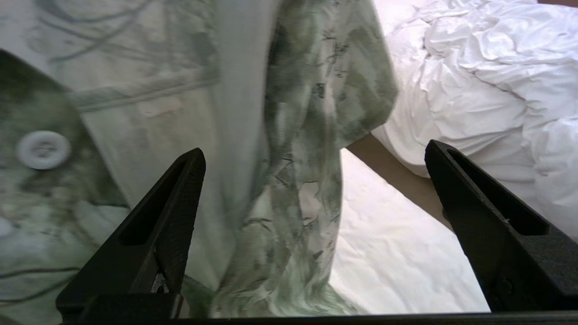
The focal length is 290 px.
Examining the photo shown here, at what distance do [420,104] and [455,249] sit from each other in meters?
0.686

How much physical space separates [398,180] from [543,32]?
72.2 cm

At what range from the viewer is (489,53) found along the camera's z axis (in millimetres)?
1018

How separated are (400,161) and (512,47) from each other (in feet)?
1.786

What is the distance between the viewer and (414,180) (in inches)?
49.52

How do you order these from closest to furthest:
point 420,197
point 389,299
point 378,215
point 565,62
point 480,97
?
point 389,299
point 378,215
point 565,62
point 480,97
point 420,197

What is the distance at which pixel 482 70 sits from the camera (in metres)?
0.989

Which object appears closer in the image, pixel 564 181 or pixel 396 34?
pixel 564 181

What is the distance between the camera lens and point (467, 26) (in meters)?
1.146

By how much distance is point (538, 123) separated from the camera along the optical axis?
803 millimetres

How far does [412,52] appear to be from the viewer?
3.979 feet

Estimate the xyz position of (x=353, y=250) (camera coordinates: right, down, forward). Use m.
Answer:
(0.122, 0.164, 0.578)

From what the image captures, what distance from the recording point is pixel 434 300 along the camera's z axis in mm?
506

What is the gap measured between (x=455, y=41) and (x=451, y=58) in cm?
8.5

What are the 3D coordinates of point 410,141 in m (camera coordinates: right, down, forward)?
(0.469, -0.101, 1.157)

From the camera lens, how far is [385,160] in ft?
4.110

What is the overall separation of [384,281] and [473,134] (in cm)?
67.6

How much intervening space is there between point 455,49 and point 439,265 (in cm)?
90.0

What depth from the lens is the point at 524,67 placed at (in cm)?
87.1

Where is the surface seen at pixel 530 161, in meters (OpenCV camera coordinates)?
(0.693, -0.018, 0.846)

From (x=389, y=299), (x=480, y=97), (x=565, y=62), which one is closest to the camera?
(x=389, y=299)

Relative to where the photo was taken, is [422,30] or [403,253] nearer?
[403,253]

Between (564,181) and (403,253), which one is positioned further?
(564,181)
